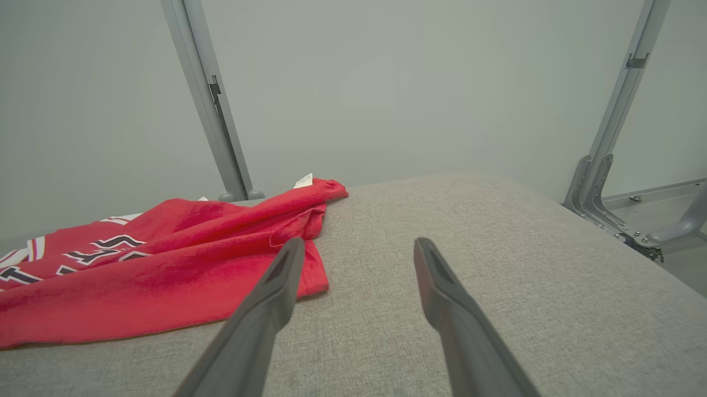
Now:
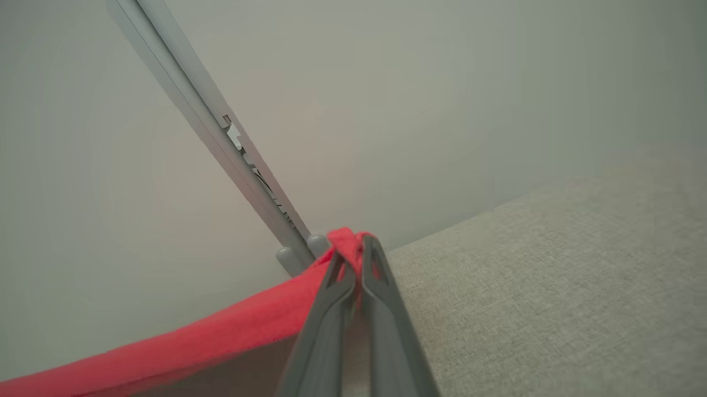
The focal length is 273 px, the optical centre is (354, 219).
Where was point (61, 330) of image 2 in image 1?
out of view
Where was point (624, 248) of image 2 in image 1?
[402, 194]
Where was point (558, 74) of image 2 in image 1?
[442, 123]
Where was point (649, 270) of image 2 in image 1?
[405, 200]
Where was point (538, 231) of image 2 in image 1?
[374, 185]
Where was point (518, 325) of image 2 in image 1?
[340, 209]
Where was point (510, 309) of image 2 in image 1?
[341, 205]
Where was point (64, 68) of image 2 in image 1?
out of view
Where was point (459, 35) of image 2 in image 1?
[384, 75]
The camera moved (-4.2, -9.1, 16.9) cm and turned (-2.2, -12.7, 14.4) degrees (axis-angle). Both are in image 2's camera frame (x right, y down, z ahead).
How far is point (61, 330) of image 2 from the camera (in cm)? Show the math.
Same point in image 1: out of view, so can't triangulate
Estimated depth ~ 60.5 cm
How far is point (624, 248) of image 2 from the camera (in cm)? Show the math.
Same point in image 1: (402, 194)
Lens distortion: too large to triangulate
Estimated depth ~ 16.8 cm
